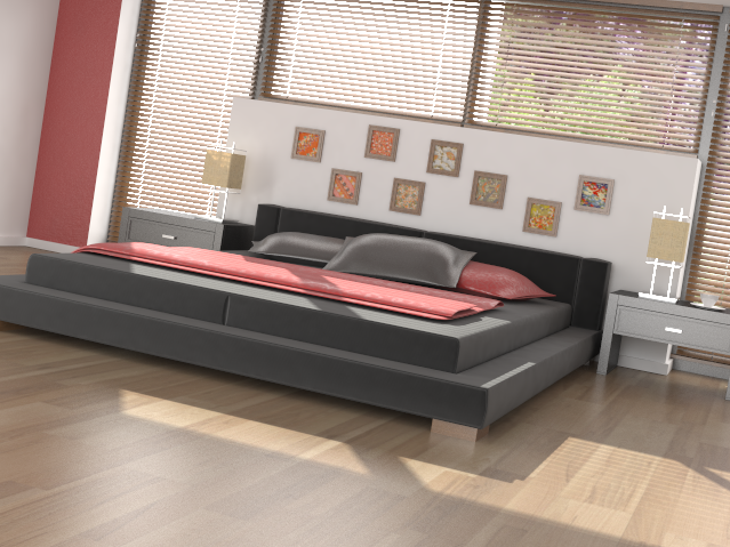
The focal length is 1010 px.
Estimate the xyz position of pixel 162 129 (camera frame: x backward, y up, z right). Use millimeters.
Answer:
(-6968, 980, -1366)

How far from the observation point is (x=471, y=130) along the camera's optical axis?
231 inches

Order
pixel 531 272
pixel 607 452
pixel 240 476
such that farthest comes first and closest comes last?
pixel 531 272 → pixel 607 452 → pixel 240 476

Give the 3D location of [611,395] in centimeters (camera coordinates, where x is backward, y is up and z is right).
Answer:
(-461, -56, 113)

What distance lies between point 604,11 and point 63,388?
3.93 meters

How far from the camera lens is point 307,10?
6617mm

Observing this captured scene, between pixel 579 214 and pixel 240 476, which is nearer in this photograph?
pixel 240 476

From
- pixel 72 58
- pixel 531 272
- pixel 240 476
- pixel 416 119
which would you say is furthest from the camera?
pixel 72 58

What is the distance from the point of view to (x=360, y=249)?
530 cm

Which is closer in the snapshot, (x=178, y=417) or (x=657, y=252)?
(x=178, y=417)

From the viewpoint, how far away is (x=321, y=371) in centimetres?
356

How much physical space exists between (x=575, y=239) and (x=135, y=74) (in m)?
3.34

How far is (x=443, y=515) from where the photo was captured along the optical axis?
2.58 m

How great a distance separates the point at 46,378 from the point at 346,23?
12.1 feet

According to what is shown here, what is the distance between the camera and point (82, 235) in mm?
7032

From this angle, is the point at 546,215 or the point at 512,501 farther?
the point at 546,215

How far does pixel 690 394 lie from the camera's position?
4954mm

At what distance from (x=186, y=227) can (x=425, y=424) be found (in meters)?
2.95

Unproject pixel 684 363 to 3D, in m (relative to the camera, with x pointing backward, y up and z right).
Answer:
(-5.74, -0.52, 1.84)

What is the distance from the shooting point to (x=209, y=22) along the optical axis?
22.6ft

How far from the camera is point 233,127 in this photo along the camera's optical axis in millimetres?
6460

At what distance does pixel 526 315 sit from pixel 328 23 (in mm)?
2870

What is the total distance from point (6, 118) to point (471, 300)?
150 inches
